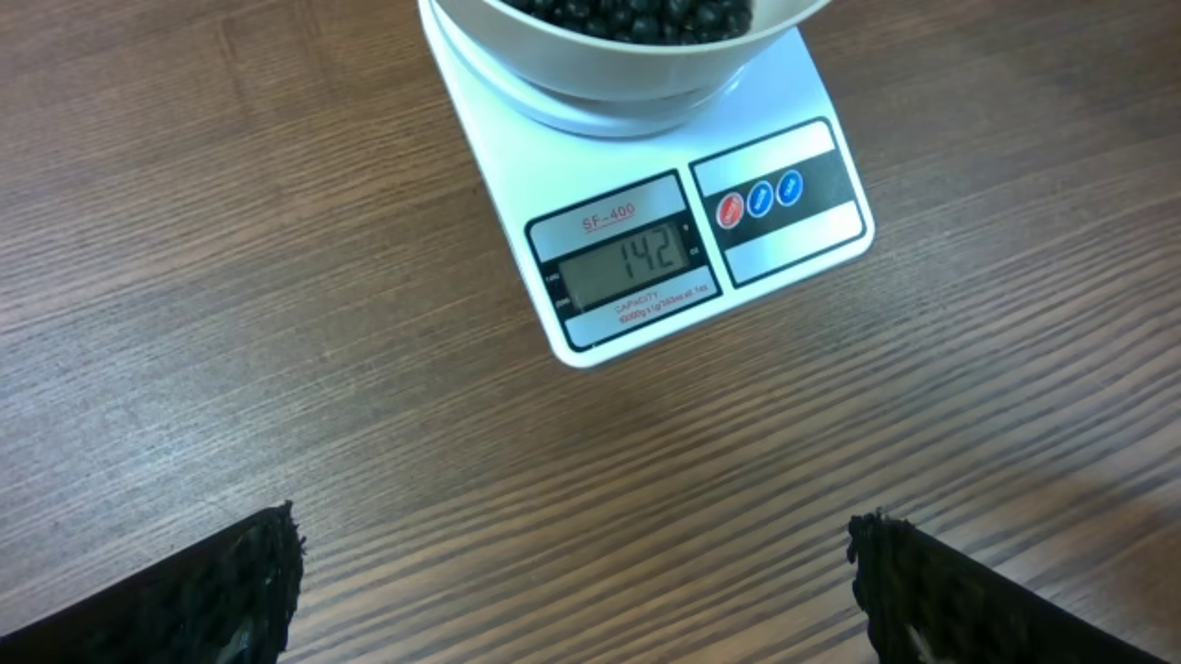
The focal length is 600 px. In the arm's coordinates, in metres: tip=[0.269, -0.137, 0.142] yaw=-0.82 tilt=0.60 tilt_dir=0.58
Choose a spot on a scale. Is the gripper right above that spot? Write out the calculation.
Scale: pixel (508, 176)
Spot straight below the gripper: (547, 464)
Error right in the image: about -0.018 m
Error up in the image: about 0.113 m
Image right, in the arm's axes = (cos(yaw), sin(yaw)) = (cos(-0.82), sin(-0.82)) = (0.682, -0.731)
Image up, in the arm's axes = (-sin(yaw), cos(yaw)) = (0.731, 0.682)
Move = error right * image right + error up * image up = -0.018 * (0.682, -0.731) + 0.113 * (0.731, 0.682) = (0.070, 0.090) m
New position = tip + move = (0.269, -0.137) + (0.070, 0.090) = (0.339, -0.047) m
Length of the move = sqrt(0.070^2 + 0.090^2) = 0.114 m
Lined up (within 0.02 m)? 0.114 >= 0.02, so no
